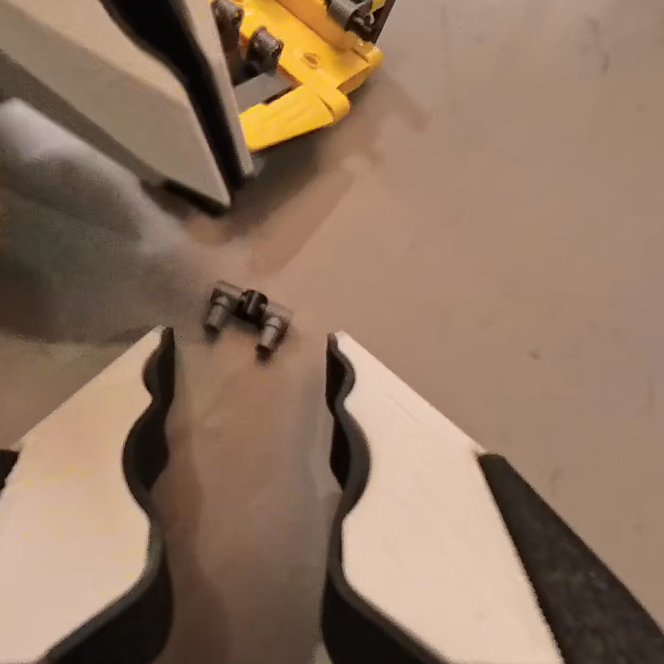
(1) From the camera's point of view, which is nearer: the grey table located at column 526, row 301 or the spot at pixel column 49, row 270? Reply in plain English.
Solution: The spot at pixel column 49, row 270, by the look of it.
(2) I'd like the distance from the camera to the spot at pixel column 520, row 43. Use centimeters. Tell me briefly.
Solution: 23.2 centimeters, roughly.
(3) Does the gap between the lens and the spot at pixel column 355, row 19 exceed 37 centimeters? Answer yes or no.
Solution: No
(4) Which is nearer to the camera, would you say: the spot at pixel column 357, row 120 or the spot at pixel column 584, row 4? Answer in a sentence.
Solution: I'd say the spot at pixel column 357, row 120.
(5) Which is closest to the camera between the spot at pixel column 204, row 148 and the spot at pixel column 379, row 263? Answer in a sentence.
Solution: The spot at pixel column 204, row 148 is closer to the camera.
